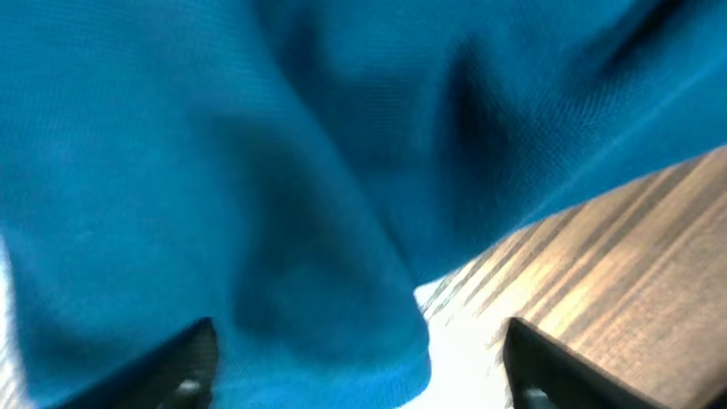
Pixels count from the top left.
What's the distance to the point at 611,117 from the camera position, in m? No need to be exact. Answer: The camera is 0.12 metres from the point at 611,117.
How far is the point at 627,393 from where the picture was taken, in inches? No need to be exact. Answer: 2 inches.
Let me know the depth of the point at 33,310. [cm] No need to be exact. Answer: Around 11 centimetres.
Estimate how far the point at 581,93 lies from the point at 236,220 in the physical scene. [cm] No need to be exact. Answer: My estimate is 12 centimetres.
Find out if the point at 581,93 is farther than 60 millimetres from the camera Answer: yes
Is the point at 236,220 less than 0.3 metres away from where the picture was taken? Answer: yes
